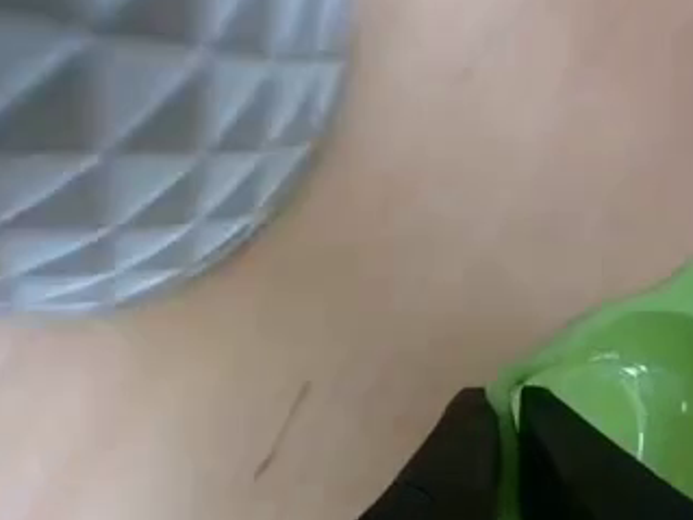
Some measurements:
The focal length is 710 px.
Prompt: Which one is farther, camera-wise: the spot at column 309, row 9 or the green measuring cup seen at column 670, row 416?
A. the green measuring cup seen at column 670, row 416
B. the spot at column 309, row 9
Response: A

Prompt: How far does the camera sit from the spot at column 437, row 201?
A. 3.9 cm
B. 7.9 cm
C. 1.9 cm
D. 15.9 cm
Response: D

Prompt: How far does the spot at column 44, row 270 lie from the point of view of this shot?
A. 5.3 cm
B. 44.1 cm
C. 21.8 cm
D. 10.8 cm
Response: D

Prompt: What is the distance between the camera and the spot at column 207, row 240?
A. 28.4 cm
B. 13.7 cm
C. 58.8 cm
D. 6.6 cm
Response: B

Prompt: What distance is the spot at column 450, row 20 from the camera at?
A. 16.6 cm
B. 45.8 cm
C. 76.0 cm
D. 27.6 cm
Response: A

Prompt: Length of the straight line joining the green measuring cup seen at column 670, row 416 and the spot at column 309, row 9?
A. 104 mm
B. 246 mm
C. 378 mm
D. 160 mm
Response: A

